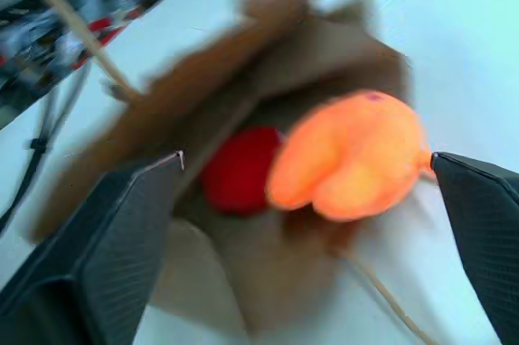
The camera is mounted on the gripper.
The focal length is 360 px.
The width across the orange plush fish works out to 9 centimetres.
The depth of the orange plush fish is 19 centimetres.
